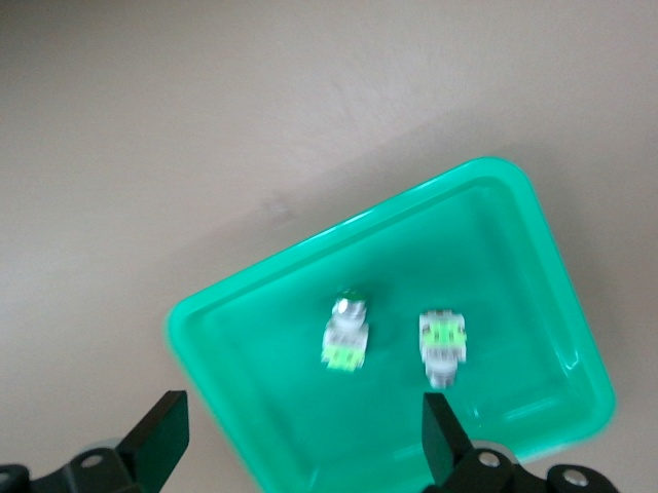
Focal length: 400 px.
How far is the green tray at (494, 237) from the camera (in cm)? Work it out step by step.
True size ≈ 32.6 cm
Edges: (220, 425), (571, 282)
Apparent size = √((571 − 220)² + (425 − 282)²) = 379 px
Distance from the camera = focal length × true size ÷ apparent size = 400 × 32.6 ÷ 379 = 34.4 cm
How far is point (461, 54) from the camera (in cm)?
30.2
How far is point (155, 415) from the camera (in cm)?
12.8
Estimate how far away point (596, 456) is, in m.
0.382
